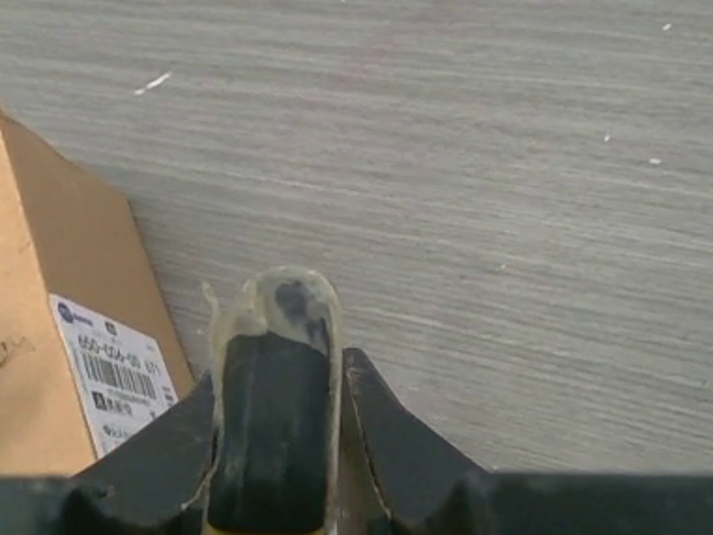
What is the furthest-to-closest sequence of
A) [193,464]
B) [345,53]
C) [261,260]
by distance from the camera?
1. [345,53]
2. [261,260]
3. [193,464]

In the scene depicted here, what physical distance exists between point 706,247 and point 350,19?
19.9 cm

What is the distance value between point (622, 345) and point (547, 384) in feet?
0.105

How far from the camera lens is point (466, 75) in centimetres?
34.4

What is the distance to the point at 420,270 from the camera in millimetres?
320

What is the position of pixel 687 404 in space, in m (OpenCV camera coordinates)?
(0.121, 0.051, 0.275)

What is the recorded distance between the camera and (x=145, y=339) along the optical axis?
0.305 meters

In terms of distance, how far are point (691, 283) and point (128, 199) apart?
26.5cm

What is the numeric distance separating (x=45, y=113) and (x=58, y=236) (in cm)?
17.1

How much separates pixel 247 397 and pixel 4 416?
0.179 m

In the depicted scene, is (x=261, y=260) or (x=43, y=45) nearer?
(x=261, y=260)

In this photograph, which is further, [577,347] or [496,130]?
[496,130]

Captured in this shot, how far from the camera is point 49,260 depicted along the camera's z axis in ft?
0.831

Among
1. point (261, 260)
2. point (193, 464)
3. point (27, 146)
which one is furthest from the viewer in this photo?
point (261, 260)

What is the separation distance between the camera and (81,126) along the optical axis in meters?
0.400

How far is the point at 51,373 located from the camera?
9.03 inches

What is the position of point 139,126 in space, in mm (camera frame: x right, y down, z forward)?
(-117, -76, 388)

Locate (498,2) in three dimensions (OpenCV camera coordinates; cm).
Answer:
(6.7, -12.5, 35.2)

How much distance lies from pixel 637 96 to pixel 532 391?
0.134m

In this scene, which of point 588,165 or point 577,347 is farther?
point 588,165

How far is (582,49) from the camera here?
33.2 cm

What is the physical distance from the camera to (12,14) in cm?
44.6

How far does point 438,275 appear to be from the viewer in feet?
1.038
